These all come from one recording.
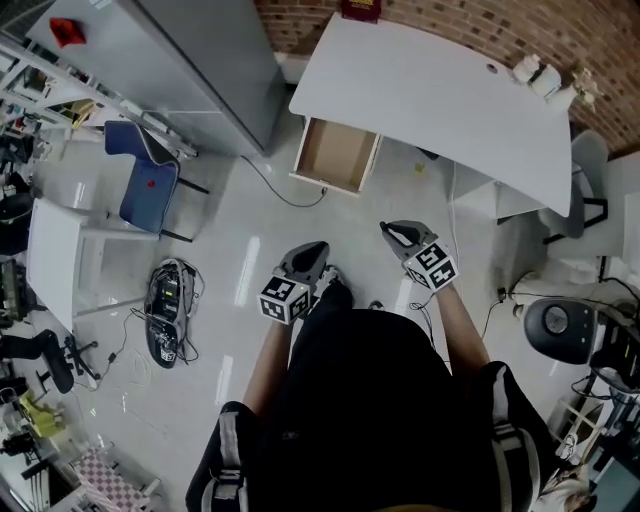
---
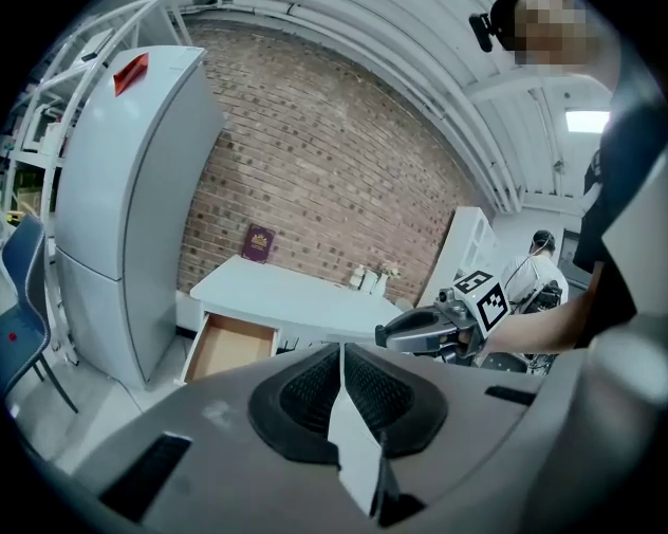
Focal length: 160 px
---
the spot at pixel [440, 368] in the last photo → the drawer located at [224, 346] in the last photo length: 30 inches
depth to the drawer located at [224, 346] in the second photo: 21 inches
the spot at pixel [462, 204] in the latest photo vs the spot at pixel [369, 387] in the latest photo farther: the spot at pixel [462, 204] in the latest photo
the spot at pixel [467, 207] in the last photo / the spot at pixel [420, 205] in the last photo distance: 24 inches
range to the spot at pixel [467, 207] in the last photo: 52 inches
